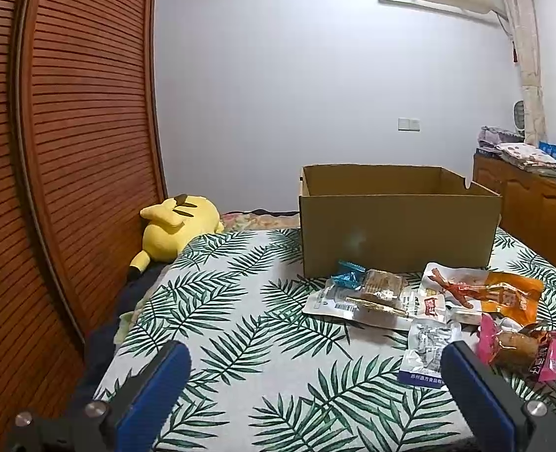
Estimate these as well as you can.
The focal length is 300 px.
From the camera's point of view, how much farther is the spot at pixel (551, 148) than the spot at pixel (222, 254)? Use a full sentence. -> From the camera, the spot at pixel (551, 148) is more distant than the spot at pixel (222, 254) by 0.82 meters.
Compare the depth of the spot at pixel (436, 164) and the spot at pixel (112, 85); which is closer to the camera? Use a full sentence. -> In this photo, of the spot at pixel (436, 164) and the spot at pixel (112, 85), the one closer to the camera is the spot at pixel (112, 85).
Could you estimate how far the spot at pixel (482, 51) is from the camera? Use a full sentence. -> From where the picture was taken, the spot at pixel (482, 51) is about 1.70 meters away.
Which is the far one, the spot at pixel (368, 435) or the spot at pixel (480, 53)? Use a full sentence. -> Given the spot at pixel (368, 435) and the spot at pixel (480, 53), the farther one from the lens is the spot at pixel (480, 53).
